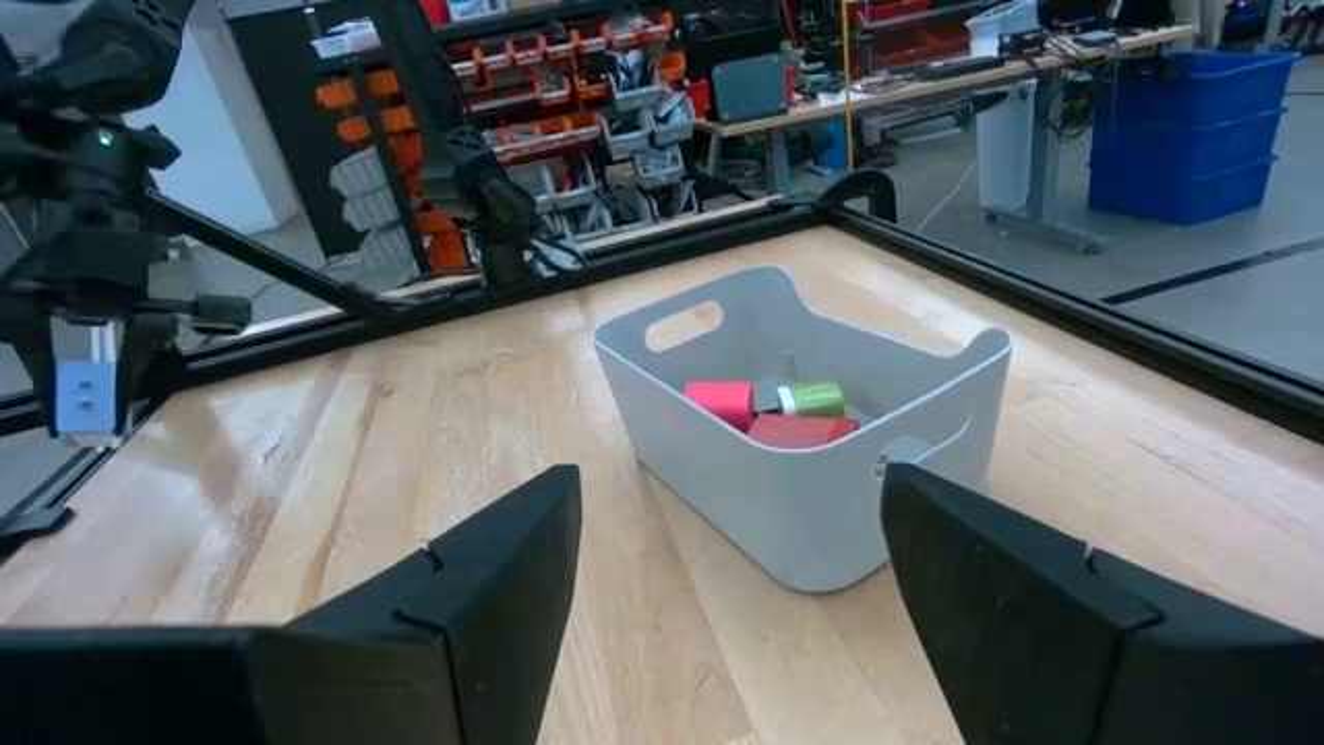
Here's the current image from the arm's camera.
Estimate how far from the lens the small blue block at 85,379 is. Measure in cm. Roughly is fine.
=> Approximately 42 centimetres
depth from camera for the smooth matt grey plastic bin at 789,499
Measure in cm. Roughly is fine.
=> Approximately 26 centimetres
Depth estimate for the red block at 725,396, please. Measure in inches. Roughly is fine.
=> Approximately 15 inches
